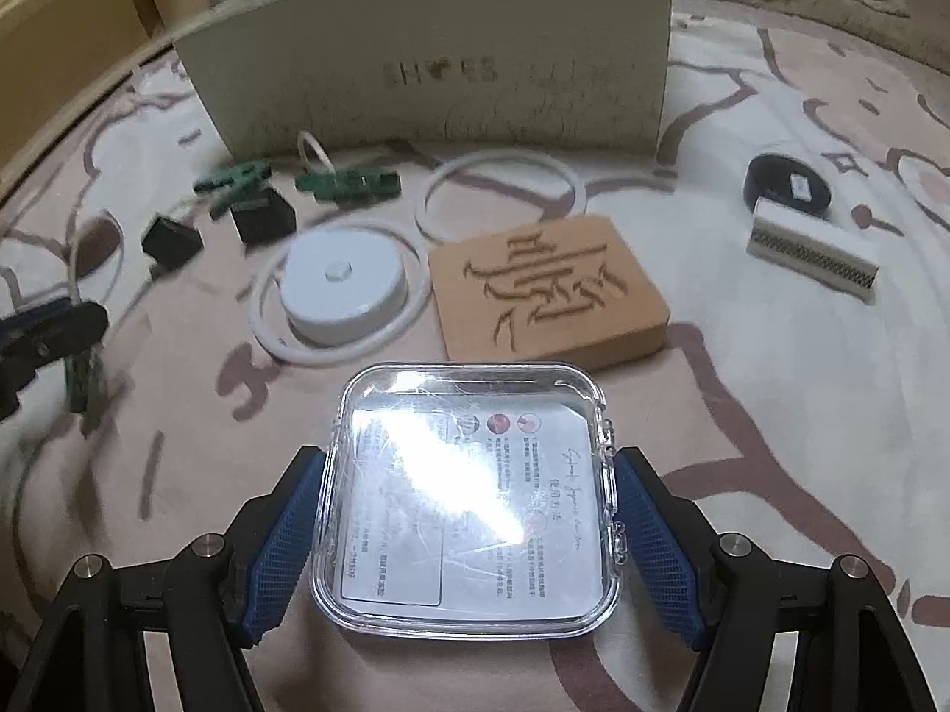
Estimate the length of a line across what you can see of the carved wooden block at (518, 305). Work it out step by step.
Physical size: about 7.3 cm
Endpoints: (440, 321), (649, 279)
Apparent size = sqrt((649 - 440)^2 + (321 - 279)^2) = 213 px
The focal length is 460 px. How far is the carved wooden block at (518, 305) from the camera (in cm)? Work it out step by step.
Distance = focal length * physical size / apparent size = 460 * 7.3 / 213 = 15.8 cm
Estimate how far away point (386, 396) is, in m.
0.123
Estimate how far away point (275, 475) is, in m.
0.135
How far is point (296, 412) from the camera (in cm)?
14.9
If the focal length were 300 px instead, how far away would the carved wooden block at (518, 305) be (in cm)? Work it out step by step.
Distance = focal length * physical size / apparent size = 300 * 7.3 / 213 = 10.3 cm
